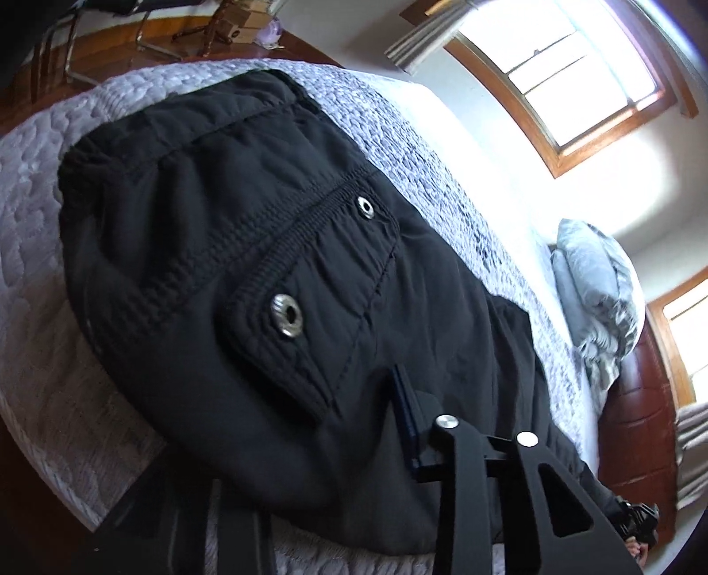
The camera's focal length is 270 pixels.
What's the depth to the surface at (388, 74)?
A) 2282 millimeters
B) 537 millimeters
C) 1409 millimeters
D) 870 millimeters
C

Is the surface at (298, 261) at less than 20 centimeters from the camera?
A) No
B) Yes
B

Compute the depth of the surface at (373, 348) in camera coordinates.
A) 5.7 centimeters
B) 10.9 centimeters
B

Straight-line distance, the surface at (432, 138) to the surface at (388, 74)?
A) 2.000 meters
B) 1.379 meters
B

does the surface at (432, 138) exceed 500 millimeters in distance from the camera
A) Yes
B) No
A

